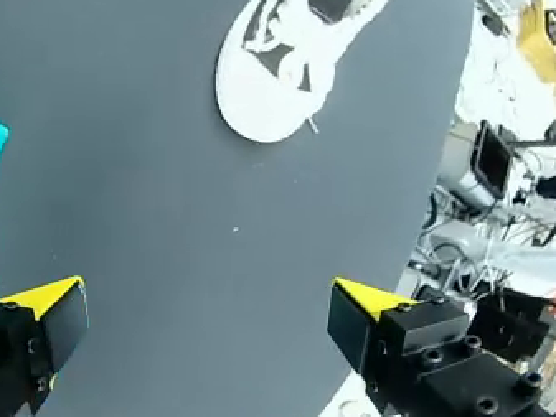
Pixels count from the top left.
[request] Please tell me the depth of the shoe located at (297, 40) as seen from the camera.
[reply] 10.0 inches.
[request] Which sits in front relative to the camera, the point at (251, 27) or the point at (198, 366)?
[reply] The point at (251, 27).
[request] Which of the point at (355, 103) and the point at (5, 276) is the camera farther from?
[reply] The point at (355, 103).
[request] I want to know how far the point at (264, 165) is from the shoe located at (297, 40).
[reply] 4.9 inches.
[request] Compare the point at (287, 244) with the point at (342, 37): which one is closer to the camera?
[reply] The point at (342, 37).
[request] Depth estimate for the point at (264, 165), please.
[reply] 13.1 inches.
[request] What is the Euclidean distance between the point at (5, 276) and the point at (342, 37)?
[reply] 14.7 inches.
